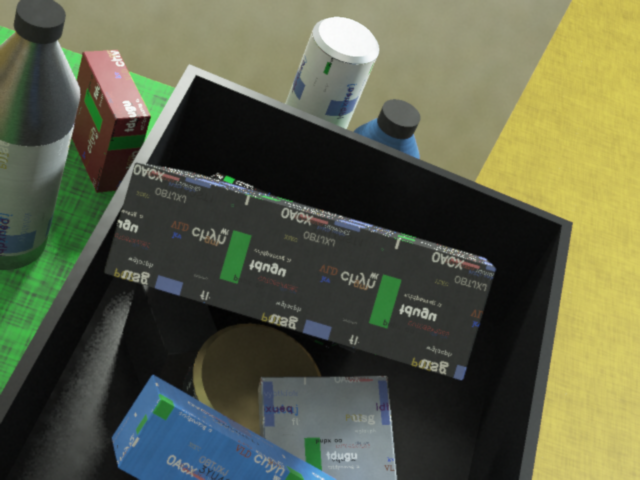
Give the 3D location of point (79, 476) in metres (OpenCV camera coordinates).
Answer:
(-0.151, 0.148, 0.835)

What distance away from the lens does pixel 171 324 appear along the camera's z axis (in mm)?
862

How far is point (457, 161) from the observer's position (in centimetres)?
150.8

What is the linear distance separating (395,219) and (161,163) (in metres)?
0.178

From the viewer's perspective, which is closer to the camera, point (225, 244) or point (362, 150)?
point (225, 244)

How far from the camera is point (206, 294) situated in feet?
2.433

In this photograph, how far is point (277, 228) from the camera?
0.738 meters

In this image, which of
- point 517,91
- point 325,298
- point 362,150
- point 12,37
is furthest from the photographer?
point 517,91

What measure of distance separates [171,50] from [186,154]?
495mm

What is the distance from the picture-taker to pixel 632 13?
2.754m

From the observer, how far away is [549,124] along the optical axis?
7.871 feet

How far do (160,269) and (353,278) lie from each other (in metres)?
0.108

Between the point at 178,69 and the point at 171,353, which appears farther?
the point at 178,69

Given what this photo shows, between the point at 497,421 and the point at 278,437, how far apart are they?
0.194 meters

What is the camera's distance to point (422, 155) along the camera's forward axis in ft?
4.955

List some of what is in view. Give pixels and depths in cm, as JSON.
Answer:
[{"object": "bottle", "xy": [33, 129], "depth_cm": 84.0}]

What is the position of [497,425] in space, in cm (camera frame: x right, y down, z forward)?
(12.0, 12.6, 90.2)

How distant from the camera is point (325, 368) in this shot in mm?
956
